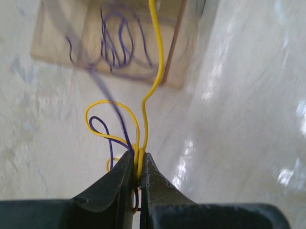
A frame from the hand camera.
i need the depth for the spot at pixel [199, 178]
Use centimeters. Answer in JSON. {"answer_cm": 23.2}
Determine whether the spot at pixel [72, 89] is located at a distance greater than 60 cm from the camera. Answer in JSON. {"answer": false}
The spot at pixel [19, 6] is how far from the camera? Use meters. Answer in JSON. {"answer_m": 0.343}
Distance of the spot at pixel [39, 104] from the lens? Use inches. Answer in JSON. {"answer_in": 12.7}
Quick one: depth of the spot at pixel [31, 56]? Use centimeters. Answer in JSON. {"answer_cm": 33.0}
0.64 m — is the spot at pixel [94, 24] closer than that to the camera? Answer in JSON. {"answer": true}
